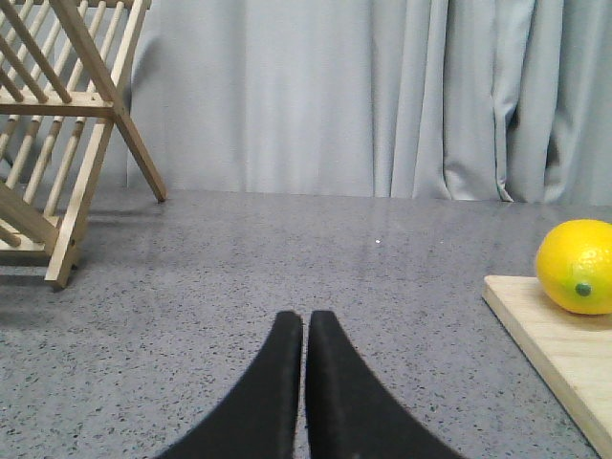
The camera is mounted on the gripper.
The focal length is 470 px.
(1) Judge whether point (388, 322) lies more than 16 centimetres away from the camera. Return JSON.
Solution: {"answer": true}
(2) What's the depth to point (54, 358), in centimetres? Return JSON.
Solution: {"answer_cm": 30.1}
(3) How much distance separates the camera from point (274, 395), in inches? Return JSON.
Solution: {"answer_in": 3.0}
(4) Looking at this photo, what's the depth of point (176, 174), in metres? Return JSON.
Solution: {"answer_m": 0.715}
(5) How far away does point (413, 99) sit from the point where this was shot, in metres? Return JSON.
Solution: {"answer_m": 0.672}
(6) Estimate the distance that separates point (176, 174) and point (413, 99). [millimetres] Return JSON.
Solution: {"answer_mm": 366}
